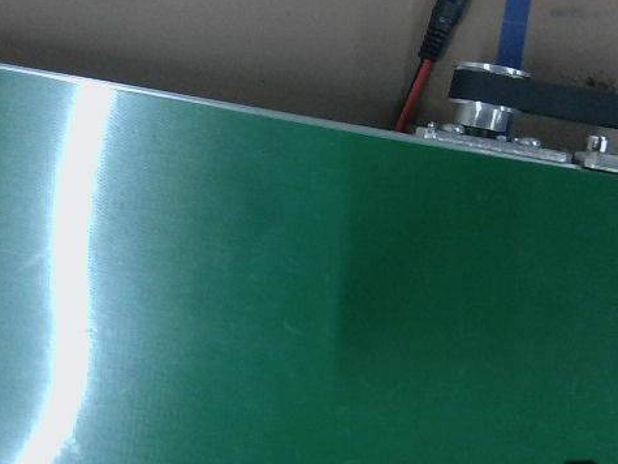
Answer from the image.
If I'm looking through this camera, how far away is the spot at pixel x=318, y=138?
185 mm
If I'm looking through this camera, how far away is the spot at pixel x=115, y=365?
204 mm
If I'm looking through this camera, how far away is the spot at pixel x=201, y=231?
194 mm
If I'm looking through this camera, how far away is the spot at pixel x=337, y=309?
195 mm
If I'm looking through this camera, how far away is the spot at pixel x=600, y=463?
198 mm
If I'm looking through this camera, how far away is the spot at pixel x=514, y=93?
199 mm
